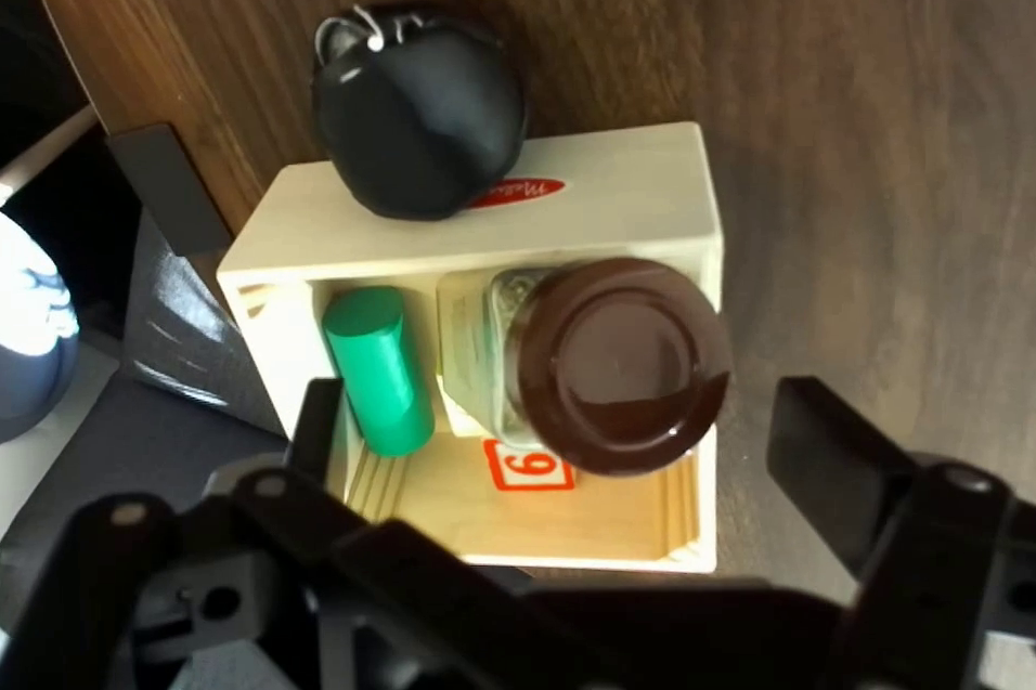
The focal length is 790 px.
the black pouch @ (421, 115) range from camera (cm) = 19.0
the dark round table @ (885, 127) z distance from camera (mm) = 223
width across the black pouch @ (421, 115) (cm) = 5.4
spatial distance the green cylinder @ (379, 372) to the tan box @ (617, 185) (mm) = 108
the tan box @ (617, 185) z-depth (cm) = 21.0
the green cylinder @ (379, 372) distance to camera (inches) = 10.9
